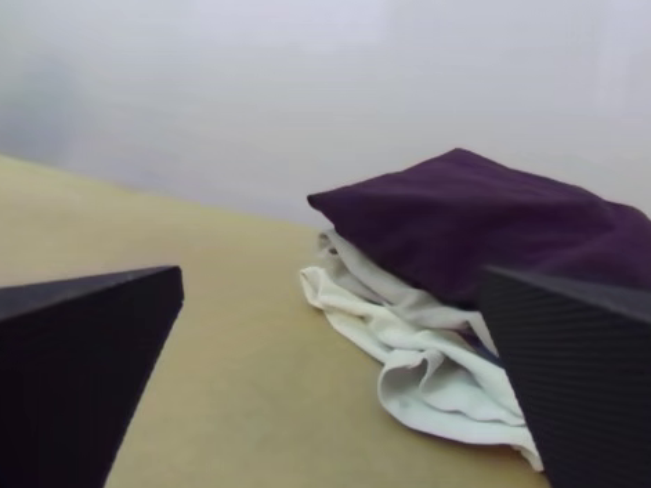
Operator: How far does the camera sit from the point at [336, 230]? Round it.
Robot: ~15 inches
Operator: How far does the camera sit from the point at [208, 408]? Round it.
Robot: ~11 inches
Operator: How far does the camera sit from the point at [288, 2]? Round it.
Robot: ~24 inches
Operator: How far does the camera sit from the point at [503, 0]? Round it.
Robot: ~22 inches
